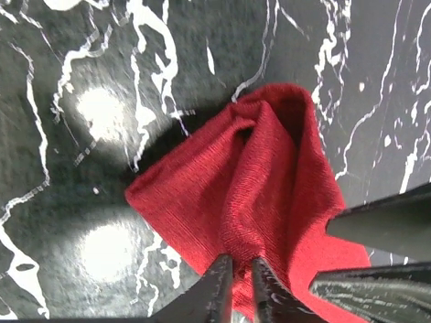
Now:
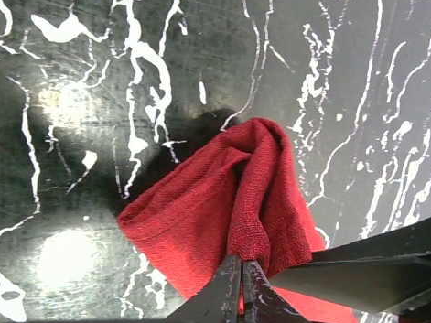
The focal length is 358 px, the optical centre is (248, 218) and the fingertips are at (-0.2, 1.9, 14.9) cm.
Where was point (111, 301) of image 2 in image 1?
[125, 277]
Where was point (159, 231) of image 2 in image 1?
[165, 202]
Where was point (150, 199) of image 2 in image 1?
[159, 171]
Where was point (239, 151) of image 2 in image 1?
[249, 119]
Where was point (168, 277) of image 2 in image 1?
[182, 255]
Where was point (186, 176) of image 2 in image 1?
[195, 147]
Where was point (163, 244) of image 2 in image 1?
[171, 215]
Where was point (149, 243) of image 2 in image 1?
[156, 216]
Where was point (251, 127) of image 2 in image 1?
[264, 95]
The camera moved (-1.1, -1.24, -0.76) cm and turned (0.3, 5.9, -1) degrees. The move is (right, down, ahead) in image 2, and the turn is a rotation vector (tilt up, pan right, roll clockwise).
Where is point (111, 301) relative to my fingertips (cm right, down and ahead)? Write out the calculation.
Match in image 1: (125, 277)
Lens distortion: small
With the camera's turn undone = (125, 277) rotated by (-0.3, -5.9, 1) degrees = (81, 279)
Disparity in x = 81 - 111 = -30 px
Pixels from centre = 81 - 248 = -167 px
Depth = (focal length * move right - pixels from centre * move ahead) / disparity = (358 * (-1.1) - (-167) * (-0.76)) / (-30) = (-393.8 - 126.92) / (-30) = -520.72 / (-30) = 17.4 cm
Right of the camera = (x - centre x) * depth / focal length = (111 - 248) * 17.4 / 358 = -6.7 cm
Down from the camera = (y - centre y) * depth / focal length = (301 - 218) * 17.4 / 358 = 4.0 cm
From the fingertips = (right, down, depth) - fingertips = (-6.7, 4.0, 17.4) - (-0.2, 1.9, 14.9) = (-6.5, 2.1, 2.5) cm
Between the fingers? no
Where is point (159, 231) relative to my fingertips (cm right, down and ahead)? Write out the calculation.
Match in image 1: (165, 202)
Lens distortion: small
With the camera's turn undone = (165, 202) rotated by (-0.3, -5.9, 1) degrees = (125, 202)
Disparity in x = 125 - 159 = -34 px
Pixels from centre = 125 - 248 = -123 px
Depth = (focal length * move right - pixels from centre * move ahead) / disparity = (358 * (-1.1) - (-123) * (-0.76)) / (-34) = (-393.8 - 93.48) / (-34) = -487.28 / (-34) = 14.3 cm
Right of the camera = (x - centre x) * depth / focal length = (159 - 248) * 14.3 / 358 = -3.6 cm
Down from the camera = (y - centre y) * depth / focal length = (231 - 218) * 14.3 / 358 = 0.5 cm
From the fingertips = (right, down, depth) - fingertips = (-3.6, 0.5, 14.3) - (-0.2, 1.9, 14.9) = (-3.4, -1.4, -0.6) cm
Between the fingers? maybe
